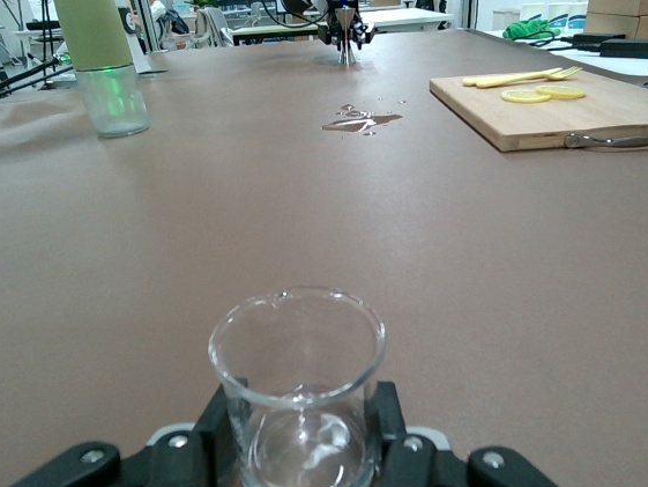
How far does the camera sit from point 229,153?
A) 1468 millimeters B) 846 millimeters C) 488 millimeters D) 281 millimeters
C

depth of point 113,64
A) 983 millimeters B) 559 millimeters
B

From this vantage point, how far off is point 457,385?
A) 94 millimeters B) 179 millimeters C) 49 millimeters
B

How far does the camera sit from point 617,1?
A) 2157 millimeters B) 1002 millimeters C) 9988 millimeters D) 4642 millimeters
B

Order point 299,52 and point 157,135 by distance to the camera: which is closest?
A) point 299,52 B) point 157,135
B

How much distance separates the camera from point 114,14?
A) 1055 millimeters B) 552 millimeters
B

